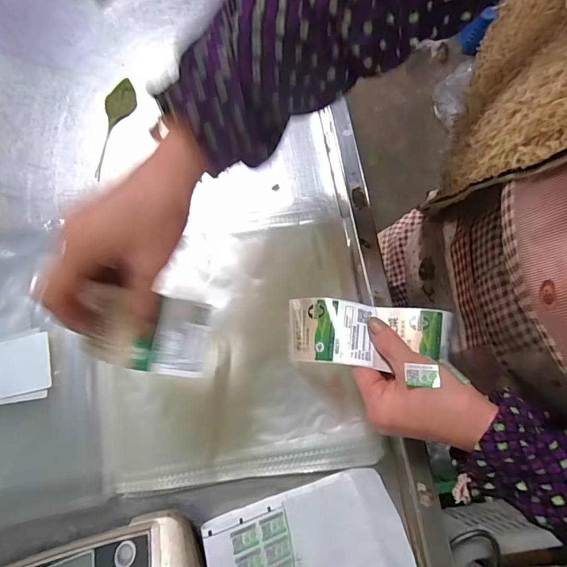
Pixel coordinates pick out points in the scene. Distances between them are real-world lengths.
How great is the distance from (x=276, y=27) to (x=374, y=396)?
0.880ft

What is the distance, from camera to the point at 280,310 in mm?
442

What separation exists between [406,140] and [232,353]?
45.68 inches

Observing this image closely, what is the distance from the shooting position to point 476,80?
29.2cm

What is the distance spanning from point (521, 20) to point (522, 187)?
9.1 cm

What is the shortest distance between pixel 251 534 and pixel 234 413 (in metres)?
0.10

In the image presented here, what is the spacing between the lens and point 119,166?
0.48 m

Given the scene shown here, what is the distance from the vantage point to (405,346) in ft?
1.12

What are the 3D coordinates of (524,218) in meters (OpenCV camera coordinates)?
(0.148, -0.040, 0.254)

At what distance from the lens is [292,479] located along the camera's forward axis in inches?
15.78

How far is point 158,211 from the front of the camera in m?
0.26

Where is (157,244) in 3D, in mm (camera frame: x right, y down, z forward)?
(-79, -25, 258)

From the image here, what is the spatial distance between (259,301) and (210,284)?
0.184 feet

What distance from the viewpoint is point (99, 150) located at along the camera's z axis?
1.584ft

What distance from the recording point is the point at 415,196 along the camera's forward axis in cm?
142.5

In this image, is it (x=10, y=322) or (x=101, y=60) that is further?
(x=101, y=60)

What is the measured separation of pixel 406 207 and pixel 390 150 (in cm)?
20.6

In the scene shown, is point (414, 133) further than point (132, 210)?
Yes

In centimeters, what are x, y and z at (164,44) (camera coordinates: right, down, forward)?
(-15.0, -30.2, 52.2)

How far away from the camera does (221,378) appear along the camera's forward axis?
1.372 ft

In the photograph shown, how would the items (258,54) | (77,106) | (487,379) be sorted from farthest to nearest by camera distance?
(77,106), (487,379), (258,54)

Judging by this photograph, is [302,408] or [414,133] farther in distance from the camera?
[414,133]

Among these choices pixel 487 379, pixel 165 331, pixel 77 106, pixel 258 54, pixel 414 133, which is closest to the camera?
pixel 258 54
